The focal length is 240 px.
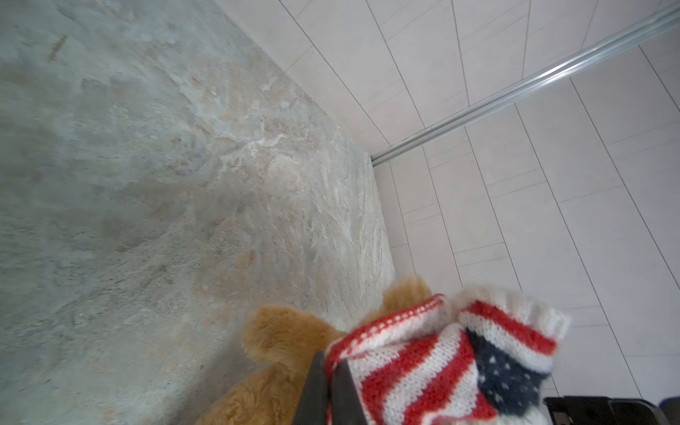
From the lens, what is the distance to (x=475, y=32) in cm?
52.7

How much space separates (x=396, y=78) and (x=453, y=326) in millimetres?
644

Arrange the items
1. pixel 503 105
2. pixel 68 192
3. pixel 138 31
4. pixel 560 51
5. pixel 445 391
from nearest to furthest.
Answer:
pixel 445 391 < pixel 68 192 < pixel 138 31 < pixel 560 51 < pixel 503 105

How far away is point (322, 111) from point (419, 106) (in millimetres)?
306

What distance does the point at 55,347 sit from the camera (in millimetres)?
157

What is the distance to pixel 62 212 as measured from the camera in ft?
0.58

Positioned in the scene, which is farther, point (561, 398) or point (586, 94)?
point (586, 94)

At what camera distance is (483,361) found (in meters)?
0.11

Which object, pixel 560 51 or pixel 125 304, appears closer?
pixel 125 304

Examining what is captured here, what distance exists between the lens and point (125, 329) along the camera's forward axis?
0.19 metres

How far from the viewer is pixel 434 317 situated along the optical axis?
0.387 feet

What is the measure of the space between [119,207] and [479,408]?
0.28m

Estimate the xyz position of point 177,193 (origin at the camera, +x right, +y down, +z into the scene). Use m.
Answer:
(-0.160, -0.033, 0.252)

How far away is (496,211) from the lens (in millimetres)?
680

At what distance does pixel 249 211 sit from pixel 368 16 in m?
0.44

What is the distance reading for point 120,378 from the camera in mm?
179

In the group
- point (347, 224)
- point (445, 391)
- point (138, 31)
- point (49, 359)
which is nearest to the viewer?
point (445, 391)

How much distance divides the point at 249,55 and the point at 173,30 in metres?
0.14

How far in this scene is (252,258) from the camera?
30.9 centimetres

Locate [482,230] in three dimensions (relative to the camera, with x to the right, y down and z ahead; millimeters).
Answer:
(453, 10, 691)

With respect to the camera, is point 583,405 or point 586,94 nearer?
point 583,405

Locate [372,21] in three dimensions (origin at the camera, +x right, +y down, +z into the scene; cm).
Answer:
(9.1, -38.7, 47.9)

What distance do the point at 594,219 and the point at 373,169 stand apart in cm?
57.8
